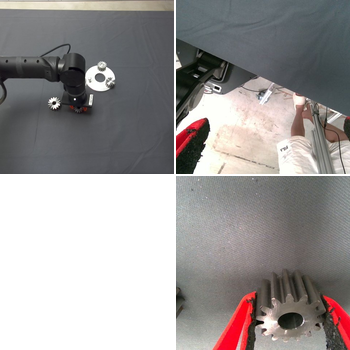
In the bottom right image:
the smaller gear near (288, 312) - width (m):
0.040
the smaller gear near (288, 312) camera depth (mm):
76
